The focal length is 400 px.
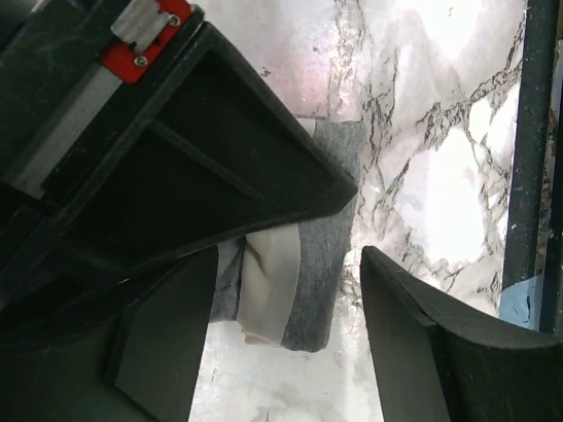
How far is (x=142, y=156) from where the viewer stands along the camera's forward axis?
0.101 meters

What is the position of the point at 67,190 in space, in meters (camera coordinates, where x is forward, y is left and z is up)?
(0.083, 0.044, 0.004)

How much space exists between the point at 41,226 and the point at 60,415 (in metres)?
0.038

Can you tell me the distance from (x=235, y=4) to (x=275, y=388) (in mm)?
157

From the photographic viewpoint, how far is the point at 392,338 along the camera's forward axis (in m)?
0.103

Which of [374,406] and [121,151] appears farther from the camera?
[374,406]

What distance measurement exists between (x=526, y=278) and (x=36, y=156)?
0.689 ft

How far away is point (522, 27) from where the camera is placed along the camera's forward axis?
15.9cm

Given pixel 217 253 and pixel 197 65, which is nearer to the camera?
pixel 197 65

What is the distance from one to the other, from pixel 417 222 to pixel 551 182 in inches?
2.73

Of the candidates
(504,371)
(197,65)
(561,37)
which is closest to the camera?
(504,371)

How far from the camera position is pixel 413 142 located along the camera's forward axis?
0.163m

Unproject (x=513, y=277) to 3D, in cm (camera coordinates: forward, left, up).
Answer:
(19.5, -11.5, -3.3)

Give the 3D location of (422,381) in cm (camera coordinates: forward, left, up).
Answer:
(7.9, -2.8, -3.4)

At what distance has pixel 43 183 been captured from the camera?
0.080 metres

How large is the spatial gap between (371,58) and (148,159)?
9.9 cm

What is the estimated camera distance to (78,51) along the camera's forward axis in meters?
0.069

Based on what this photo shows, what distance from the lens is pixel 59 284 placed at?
0.326 feet

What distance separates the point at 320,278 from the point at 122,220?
0.230 ft

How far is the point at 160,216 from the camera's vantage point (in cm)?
11.0

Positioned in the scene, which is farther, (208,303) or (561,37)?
(561,37)

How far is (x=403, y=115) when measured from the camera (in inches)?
6.33

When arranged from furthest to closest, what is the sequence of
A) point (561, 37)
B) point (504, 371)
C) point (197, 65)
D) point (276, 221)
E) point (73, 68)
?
point (561, 37), point (276, 221), point (197, 65), point (73, 68), point (504, 371)
